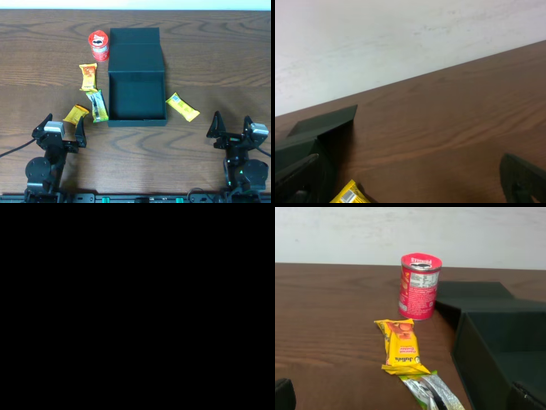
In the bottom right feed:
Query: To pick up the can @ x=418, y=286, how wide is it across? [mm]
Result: About 63 millimeters.
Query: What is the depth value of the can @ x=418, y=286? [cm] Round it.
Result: About 39 centimeters.
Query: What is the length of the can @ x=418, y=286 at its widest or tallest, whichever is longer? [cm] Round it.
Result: About 12 centimeters.
